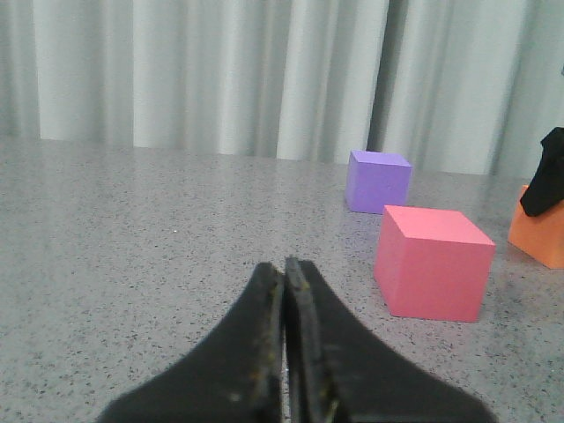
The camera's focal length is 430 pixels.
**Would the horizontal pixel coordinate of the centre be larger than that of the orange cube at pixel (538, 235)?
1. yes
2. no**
2

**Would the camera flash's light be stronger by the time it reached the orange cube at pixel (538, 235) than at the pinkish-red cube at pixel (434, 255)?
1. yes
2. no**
2

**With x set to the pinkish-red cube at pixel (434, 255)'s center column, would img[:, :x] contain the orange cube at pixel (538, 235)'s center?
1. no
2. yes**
1

